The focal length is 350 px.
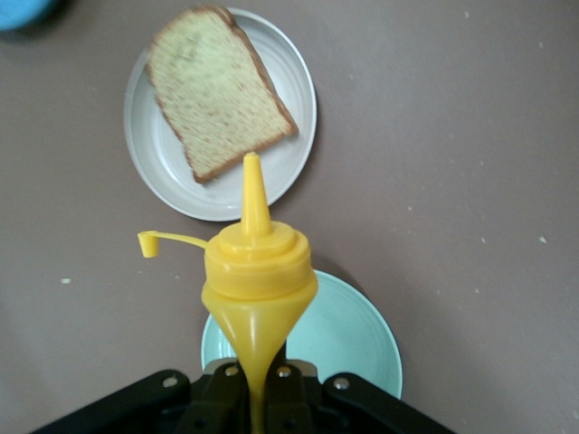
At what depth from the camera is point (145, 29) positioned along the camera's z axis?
1.231ft

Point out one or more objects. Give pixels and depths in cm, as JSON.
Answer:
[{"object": "beige plate", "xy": [150, 163], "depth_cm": 37.0}]

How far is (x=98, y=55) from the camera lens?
0.39 m

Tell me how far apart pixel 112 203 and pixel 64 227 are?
7.7 cm

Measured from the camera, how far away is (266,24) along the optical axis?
316 millimetres

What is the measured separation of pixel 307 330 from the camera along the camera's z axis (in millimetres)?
351

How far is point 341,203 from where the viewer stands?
33.7 cm

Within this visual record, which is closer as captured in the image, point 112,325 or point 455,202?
point 455,202

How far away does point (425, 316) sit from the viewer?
0.33m

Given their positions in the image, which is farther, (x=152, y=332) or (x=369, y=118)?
(x=152, y=332)

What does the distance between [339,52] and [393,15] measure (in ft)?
0.18

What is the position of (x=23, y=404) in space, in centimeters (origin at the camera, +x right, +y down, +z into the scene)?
(-35.7, 24.8, 46.2)

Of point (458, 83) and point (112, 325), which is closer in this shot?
point (458, 83)

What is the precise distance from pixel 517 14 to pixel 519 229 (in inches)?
7.04

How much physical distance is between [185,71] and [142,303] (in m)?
0.26

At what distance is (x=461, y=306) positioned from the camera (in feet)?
1.04

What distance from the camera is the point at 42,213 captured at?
0.43 metres

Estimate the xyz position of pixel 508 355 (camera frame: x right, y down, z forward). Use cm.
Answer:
(19.4, 12.3, 30.9)
